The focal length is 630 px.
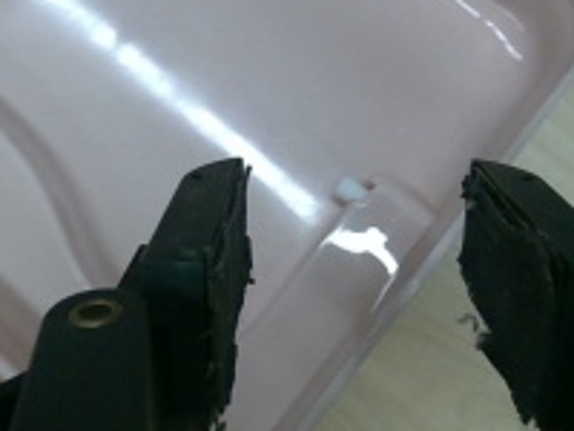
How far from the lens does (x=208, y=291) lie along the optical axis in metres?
0.074

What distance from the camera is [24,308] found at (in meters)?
0.132

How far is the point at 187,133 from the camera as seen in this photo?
0.158m

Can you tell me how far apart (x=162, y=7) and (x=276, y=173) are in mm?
56

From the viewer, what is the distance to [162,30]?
16.4 cm

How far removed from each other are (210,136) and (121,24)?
0.040 m

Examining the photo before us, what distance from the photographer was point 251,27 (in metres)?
0.166

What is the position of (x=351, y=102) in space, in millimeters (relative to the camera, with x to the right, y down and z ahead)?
(17, -30, 162)

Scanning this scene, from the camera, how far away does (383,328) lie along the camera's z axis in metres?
0.135

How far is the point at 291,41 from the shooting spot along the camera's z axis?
0.165 metres

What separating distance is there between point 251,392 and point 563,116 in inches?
7.21

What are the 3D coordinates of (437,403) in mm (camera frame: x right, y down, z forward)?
(57, 70, 238)

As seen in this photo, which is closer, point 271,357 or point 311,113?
point 271,357

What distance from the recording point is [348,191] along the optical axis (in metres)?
0.154

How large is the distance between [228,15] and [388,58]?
0.045 meters

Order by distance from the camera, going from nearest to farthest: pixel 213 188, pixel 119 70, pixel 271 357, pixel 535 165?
pixel 213 188 < pixel 271 357 < pixel 119 70 < pixel 535 165

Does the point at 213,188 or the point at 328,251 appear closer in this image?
the point at 213,188

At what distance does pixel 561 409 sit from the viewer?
0.245ft

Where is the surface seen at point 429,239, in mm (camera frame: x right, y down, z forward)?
(33, 5, 144)

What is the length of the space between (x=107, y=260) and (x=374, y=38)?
0.293ft

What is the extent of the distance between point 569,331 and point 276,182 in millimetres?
95

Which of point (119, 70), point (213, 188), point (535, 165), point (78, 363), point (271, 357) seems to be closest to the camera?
point (78, 363)

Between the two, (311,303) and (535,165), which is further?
(535,165)
